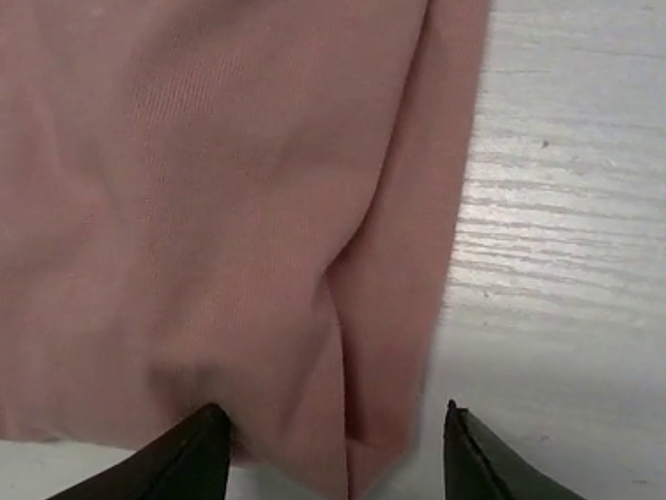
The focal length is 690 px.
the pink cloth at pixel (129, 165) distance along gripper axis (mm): 30
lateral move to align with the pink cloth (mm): 39 to the left
